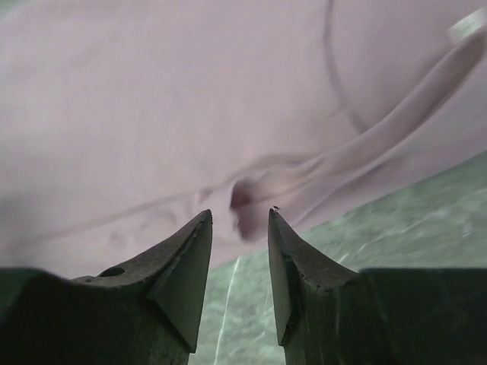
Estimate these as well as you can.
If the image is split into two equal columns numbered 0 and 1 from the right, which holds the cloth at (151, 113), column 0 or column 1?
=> column 1
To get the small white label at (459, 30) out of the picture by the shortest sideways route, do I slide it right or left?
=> right
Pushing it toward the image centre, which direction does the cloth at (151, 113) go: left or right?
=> right
